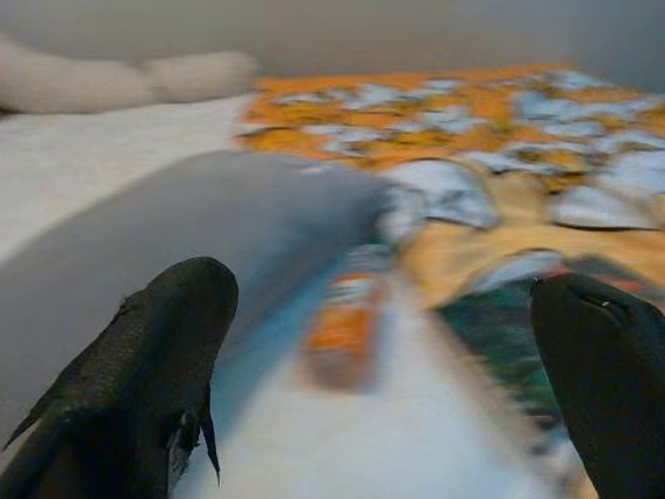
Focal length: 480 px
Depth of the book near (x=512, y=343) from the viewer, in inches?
14.9 in.
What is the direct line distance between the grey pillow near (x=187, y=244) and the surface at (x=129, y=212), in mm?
65 mm.
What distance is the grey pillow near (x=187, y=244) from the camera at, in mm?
363 mm.
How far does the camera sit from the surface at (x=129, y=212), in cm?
38.7 cm.
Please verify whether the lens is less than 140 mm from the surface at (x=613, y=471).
Yes.
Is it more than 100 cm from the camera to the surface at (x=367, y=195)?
No.
